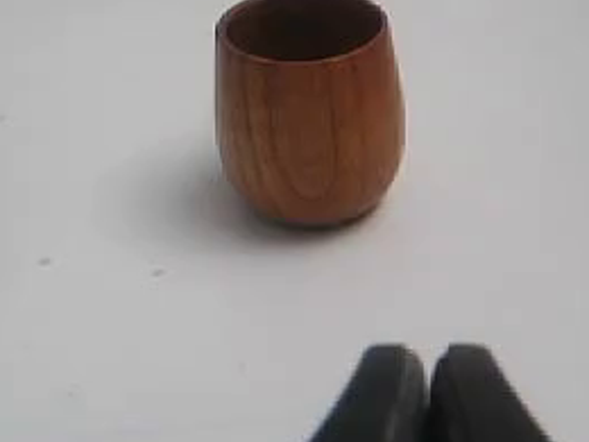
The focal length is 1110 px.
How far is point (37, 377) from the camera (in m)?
0.379
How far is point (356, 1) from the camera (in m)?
0.450
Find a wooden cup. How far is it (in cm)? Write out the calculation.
Position in the image: (309, 94)
Edges: (216, 107), (402, 107)
Apparent span = 402 - 216 = 186 px
Actual span: about 7.0 cm
Depth = focal length * actual span / apparent span = 1110 * 7.0 / 186 = 41.8 cm
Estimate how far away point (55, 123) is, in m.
0.522
